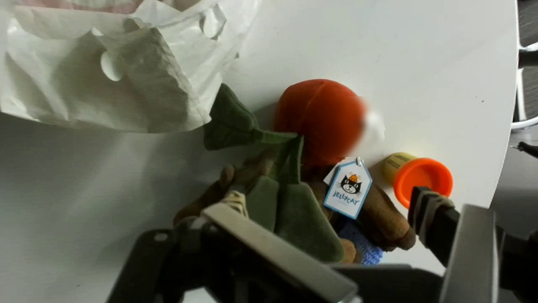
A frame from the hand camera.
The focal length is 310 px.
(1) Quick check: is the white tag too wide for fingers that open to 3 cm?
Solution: yes
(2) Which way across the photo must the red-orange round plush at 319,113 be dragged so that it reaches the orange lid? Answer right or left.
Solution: right
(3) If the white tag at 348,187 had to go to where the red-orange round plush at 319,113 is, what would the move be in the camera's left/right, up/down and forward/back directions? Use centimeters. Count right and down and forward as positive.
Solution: (-3.3, -6.5, -3.3)
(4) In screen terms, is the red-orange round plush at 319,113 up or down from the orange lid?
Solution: up
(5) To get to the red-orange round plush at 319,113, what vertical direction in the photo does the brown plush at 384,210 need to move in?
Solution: up
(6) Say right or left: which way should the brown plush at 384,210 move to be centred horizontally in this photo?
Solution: left
